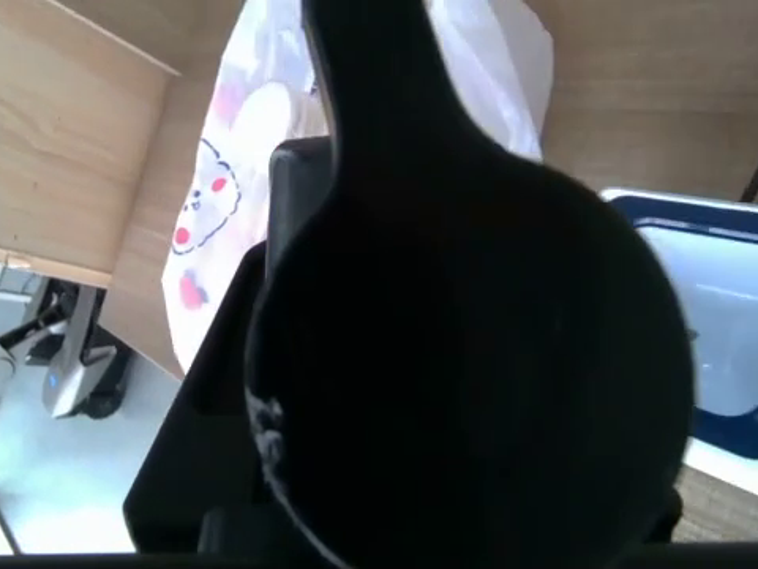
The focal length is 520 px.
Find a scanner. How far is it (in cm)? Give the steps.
Pixel: (725, 342)
Opposite edges: (712, 201), (712, 474)
Apparent size = 474 - 201 = 273 px
Physical size ≈ 10.2 cm
Distance from the camera = focal length · physical size / apparent size = 520 · 10.2 / 273 = 19.4 cm
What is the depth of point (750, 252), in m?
0.186
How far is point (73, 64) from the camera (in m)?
0.566
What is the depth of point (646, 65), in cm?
28.6
